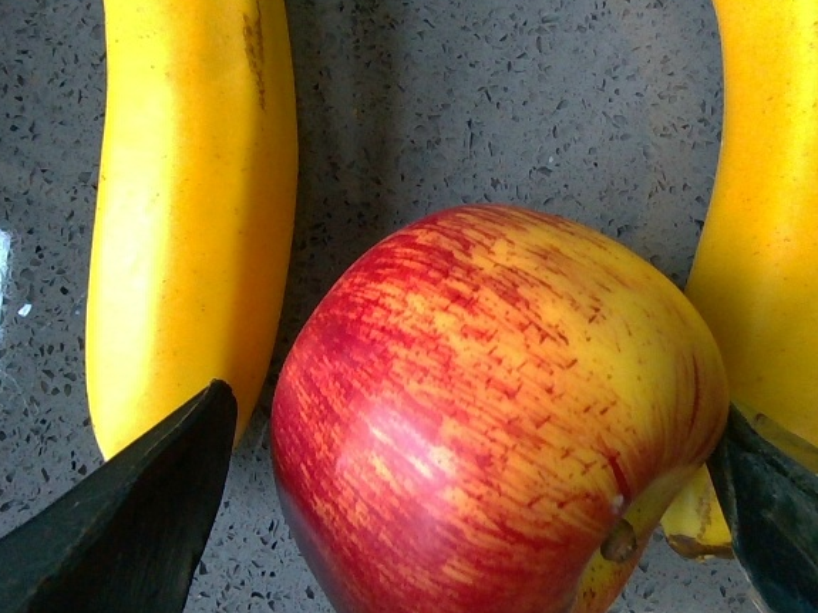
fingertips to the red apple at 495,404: 0.033 metres
